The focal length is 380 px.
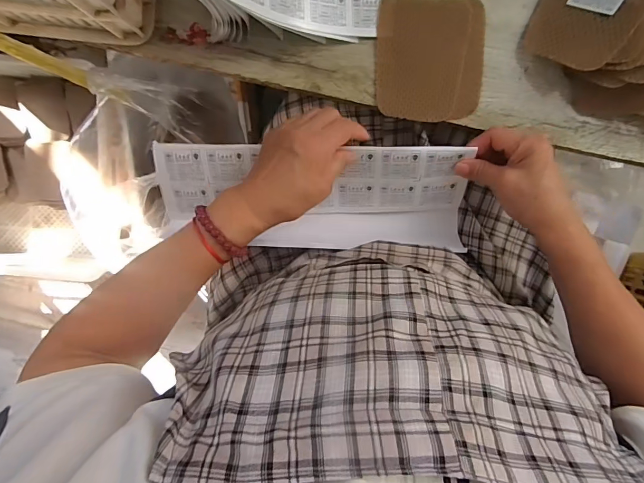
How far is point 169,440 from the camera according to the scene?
7.59 inches

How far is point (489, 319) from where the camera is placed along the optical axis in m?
0.27

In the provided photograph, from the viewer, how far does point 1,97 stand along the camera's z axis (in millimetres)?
871

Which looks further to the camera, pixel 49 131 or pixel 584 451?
pixel 49 131

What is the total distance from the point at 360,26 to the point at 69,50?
98.0 cm

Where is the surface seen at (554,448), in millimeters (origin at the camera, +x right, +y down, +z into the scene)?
(123, 110, 195)

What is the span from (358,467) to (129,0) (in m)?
0.44

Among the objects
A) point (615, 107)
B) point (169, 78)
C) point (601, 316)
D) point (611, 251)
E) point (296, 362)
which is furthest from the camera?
point (611, 251)

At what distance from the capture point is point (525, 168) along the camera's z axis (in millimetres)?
338

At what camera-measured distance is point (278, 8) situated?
365 mm

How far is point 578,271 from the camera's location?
33.2cm

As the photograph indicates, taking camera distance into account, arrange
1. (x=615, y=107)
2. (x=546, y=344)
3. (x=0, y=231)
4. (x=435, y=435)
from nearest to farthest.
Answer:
(x=435, y=435) → (x=546, y=344) → (x=615, y=107) → (x=0, y=231)

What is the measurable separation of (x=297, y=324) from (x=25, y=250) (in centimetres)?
113.1

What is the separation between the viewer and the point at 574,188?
0.90 meters

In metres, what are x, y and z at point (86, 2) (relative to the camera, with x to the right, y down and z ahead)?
(-0.204, -0.208, 0.345)

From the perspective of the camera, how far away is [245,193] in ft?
1.11

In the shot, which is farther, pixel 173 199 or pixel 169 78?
pixel 169 78

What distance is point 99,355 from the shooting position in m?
0.32

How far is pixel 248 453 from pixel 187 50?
40.6 cm

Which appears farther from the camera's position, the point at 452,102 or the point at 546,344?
the point at 452,102

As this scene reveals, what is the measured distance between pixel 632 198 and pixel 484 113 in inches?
29.14

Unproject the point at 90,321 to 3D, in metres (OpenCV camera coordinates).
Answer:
(-0.187, 0.065, 0.321)

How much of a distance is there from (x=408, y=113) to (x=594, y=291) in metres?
0.25
